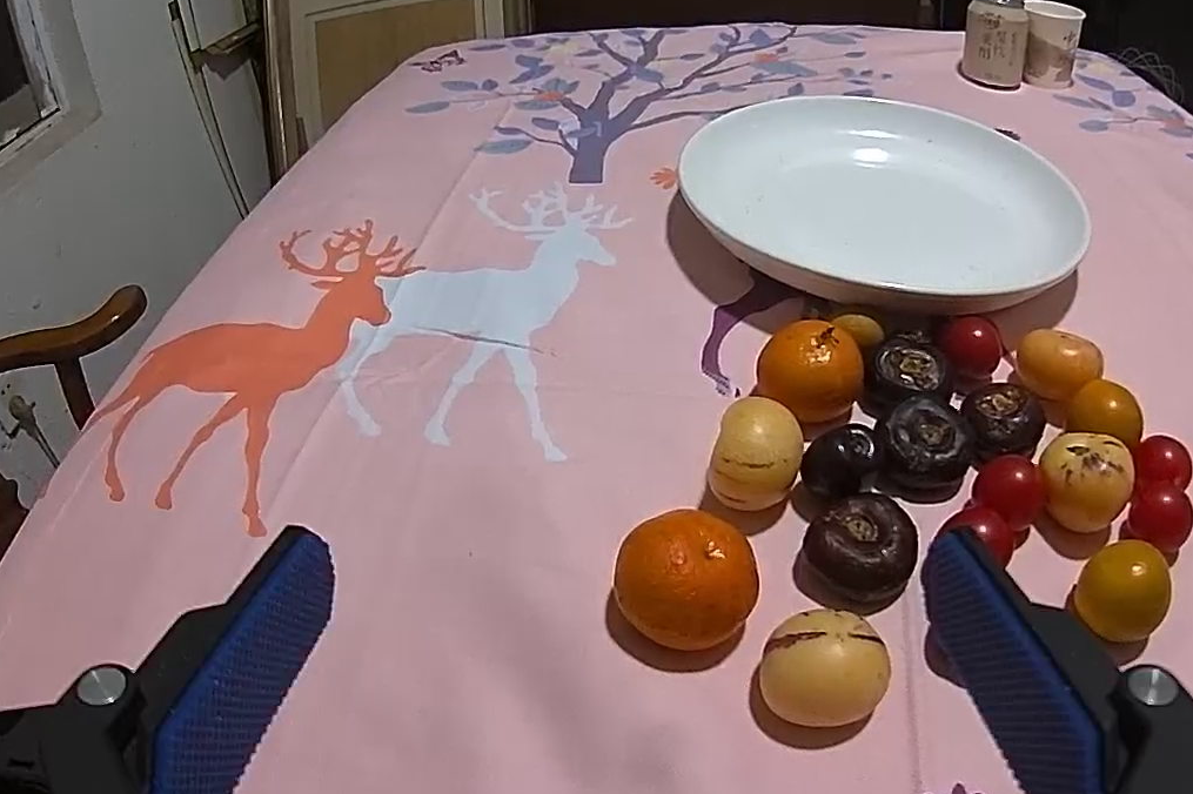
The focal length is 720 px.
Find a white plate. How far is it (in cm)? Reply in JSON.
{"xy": [849, 197], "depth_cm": 44.9}
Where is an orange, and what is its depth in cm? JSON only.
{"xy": [685, 585], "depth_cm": 21.0}
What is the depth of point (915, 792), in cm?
17.6
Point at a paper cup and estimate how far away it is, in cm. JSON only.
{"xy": [1051, 22], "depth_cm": 58.3}
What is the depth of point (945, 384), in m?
0.30
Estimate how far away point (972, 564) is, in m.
0.09
